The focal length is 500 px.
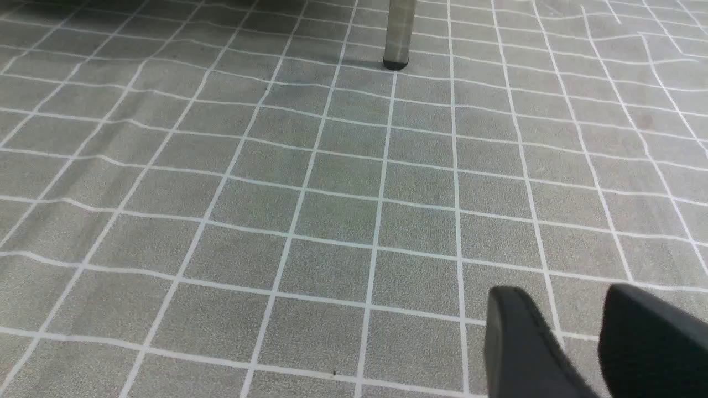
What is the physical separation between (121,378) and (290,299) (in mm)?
81

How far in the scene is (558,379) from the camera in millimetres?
75

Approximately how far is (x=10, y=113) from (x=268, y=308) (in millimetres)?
242

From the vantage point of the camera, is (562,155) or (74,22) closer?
(562,155)

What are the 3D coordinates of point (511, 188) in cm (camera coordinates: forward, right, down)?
(33.0, 10.4, -1.0)

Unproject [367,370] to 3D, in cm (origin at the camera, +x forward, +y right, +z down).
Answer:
(22.9, 0.6, 7.7)

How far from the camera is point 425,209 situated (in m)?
0.309

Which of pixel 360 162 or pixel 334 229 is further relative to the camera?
pixel 360 162

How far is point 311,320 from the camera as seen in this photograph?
9.66 inches

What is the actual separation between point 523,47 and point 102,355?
16.99 inches

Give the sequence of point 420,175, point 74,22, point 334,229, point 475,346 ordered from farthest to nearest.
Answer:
point 74,22
point 420,175
point 334,229
point 475,346

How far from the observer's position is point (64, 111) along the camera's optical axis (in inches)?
13.71

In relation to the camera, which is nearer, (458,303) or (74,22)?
(458,303)

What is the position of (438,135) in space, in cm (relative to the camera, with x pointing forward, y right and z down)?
(36.6, 6.2, -4.9)

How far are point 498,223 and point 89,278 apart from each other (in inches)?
8.98

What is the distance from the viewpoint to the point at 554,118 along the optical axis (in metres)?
0.395

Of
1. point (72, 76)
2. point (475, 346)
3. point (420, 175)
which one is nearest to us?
point (475, 346)

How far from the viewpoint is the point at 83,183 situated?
0.300m

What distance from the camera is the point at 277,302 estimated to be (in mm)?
251

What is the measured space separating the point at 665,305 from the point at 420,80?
0.337 meters

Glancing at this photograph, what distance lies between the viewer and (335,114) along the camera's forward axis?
374 mm

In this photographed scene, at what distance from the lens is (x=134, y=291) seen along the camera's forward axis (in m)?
0.249

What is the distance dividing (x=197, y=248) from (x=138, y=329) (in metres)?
0.053
